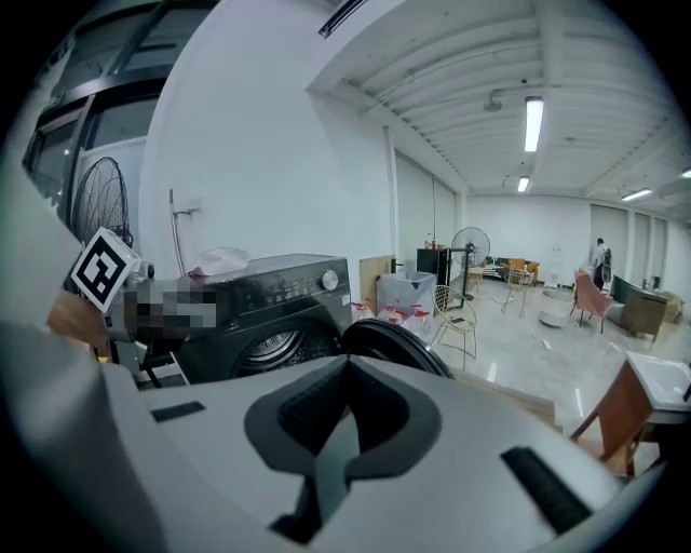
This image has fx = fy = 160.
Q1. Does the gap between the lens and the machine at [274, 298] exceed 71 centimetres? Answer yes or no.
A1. no

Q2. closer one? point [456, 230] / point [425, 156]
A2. point [425, 156]

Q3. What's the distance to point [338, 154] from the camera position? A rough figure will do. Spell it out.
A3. one hundred thirty-five centimetres

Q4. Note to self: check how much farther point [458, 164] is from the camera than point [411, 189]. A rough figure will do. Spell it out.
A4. thirty-nine centimetres

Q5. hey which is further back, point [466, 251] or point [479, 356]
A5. point [466, 251]

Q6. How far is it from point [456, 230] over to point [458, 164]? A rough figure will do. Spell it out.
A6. two hundred seven centimetres

